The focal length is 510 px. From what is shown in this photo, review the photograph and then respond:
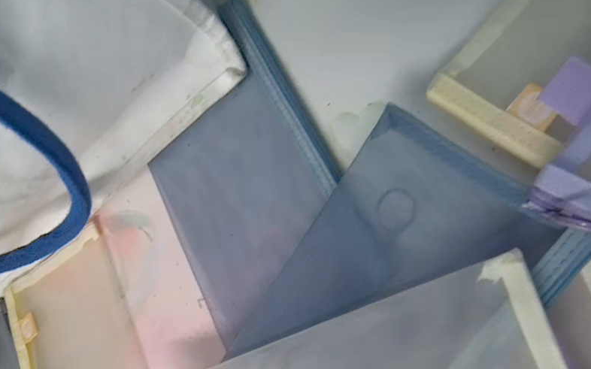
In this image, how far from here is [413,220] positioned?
1.020 ft

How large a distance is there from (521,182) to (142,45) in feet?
0.740

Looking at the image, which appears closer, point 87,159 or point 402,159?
point 402,159

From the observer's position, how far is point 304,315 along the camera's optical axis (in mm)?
322

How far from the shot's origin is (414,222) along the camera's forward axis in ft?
1.020

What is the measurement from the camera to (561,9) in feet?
1.040

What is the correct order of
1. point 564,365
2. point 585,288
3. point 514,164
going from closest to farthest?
1. point 564,365
2. point 585,288
3. point 514,164

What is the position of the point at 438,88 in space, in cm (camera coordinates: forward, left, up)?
(32.8, -7.8, 4.6)

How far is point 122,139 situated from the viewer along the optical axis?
36.8 centimetres

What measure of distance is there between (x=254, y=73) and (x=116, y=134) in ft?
0.344

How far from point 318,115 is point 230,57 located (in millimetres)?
75

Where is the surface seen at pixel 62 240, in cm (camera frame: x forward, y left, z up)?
(32.6, 15.9, -3.5)

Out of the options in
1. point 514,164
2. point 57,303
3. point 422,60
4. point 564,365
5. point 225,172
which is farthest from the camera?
point 57,303

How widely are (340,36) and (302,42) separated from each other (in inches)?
0.99

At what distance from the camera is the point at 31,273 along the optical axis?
0.415 metres

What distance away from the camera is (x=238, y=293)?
34.2 centimetres

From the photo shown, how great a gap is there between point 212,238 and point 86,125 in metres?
0.110

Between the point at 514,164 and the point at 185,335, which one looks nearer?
the point at 514,164

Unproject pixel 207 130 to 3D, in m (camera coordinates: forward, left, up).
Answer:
(0.381, 0.065, 0.034)

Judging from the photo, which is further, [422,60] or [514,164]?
[422,60]

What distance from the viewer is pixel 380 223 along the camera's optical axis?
1.041 feet

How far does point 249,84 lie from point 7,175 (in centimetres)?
17.3

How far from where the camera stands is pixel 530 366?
0.264m
